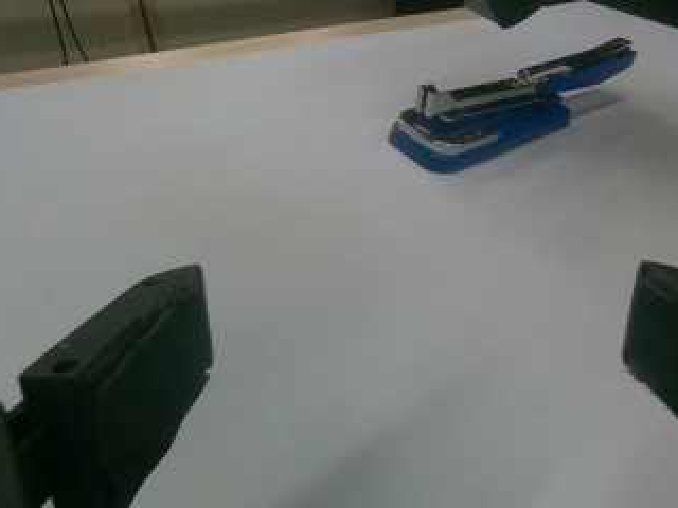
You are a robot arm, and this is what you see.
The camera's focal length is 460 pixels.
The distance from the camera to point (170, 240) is 223mm.
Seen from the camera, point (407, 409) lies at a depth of 159mm.
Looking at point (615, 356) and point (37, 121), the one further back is point (37, 121).
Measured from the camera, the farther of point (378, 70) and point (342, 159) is point (378, 70).
